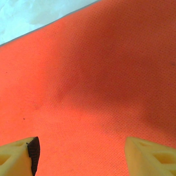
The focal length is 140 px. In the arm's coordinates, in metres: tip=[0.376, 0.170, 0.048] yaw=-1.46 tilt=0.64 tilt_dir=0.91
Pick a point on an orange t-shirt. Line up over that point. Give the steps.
Orange t-shirt: pixel (103, 73)
Spot straight below the gripper: (101, 129)
Error right in the image ≈ 0.002 m
Error up in the image ≈ 0.048 m
Image right, in the arm's axes = (cos(yaw), sin(yaw)) = (cos(-1.46), sin(-1.46)) = (0.111, -0.994)
Image up, in the arm's axes = (-sin(yaw), cos(yaw)) = (0.994, 0.111)
Move = error right × image right + error up × image up = 0.002 × (0.111, -0.994) + 0.048 × (0.994, 0.111) = (0.048, 0.003) m
New position = tip + move = (0.376, 0.170) + (0.048, 0.003) = (0.424, 0.173) m
Distance to move = √(0.048² + 0.003²) = 0.048 m
Lined up already (within 0.02 m)? 0.048 ≥ 0.02, so no
